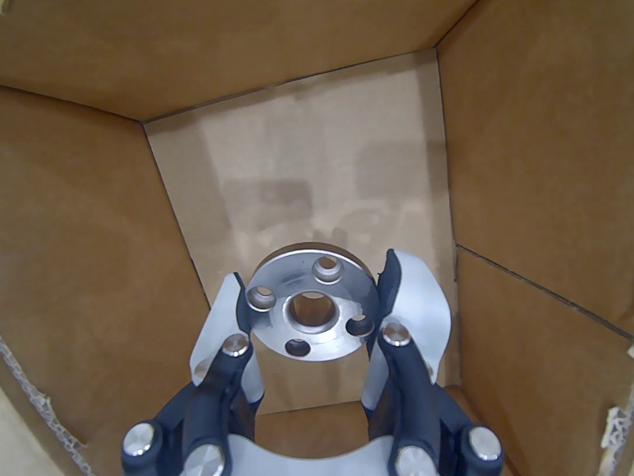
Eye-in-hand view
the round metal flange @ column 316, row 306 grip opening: 4.9 centimetres
